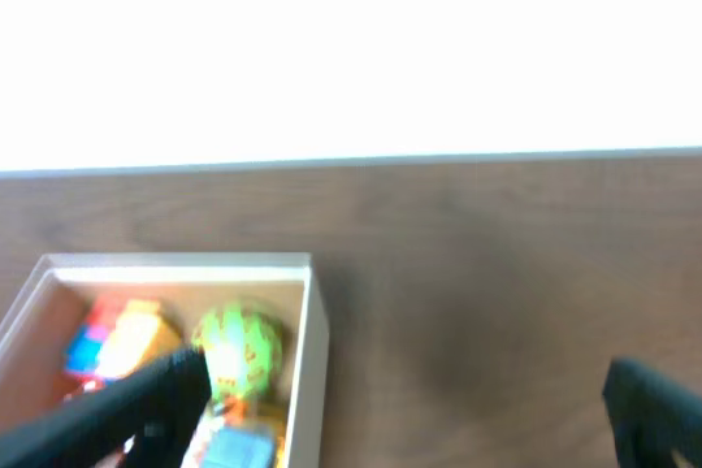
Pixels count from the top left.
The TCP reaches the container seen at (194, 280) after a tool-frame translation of 14.6 centimeters to the left, 8.0 centimeters down and 17.9 centimeters forward.
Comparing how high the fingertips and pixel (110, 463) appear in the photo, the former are higher.
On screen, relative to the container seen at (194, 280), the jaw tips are lower.
